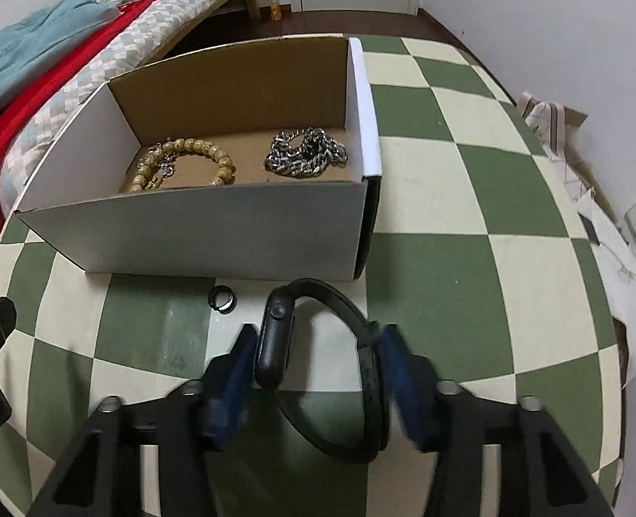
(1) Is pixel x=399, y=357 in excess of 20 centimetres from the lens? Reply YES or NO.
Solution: NO.
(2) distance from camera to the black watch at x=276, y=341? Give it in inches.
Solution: About 4 inches.
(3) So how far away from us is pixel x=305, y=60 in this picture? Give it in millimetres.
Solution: About 142 millimetres.
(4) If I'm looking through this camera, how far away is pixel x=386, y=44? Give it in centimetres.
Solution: About 27 centimetres.
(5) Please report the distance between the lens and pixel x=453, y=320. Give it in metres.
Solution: About 0.12 metres.
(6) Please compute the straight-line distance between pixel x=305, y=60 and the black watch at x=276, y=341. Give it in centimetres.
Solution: About 15 centimetres.
